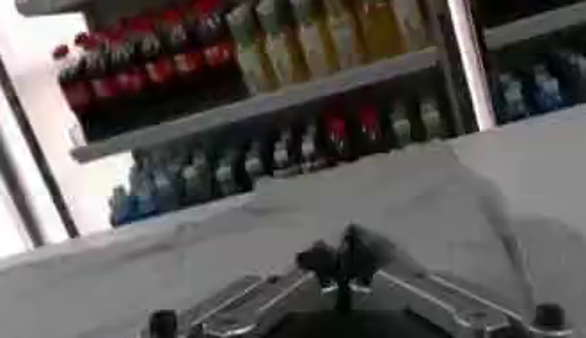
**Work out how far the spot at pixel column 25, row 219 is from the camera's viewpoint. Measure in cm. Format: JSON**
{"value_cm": 223.4}

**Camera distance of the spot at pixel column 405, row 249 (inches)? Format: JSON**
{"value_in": 15.5}

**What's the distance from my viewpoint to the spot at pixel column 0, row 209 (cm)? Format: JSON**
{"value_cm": 229.8}

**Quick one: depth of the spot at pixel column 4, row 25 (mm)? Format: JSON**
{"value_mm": 2021}

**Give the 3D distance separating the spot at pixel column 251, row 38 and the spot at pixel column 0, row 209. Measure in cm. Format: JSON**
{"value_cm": 148.5}

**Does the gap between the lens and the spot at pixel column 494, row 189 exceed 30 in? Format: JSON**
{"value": false}

